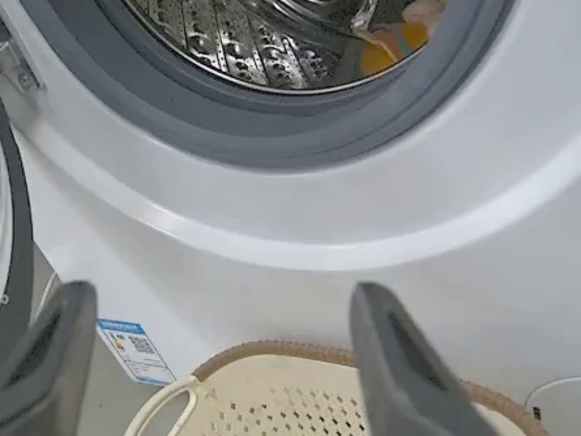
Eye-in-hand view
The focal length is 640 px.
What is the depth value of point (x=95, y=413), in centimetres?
About 76.5cm.
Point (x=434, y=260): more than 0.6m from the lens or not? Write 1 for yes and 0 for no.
0
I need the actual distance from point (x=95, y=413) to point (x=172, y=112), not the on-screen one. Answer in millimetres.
About 457mm.
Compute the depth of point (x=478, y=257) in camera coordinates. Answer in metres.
About 0.429m.
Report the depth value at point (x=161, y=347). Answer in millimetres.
About 669mm.
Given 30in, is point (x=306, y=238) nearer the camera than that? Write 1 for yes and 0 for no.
1
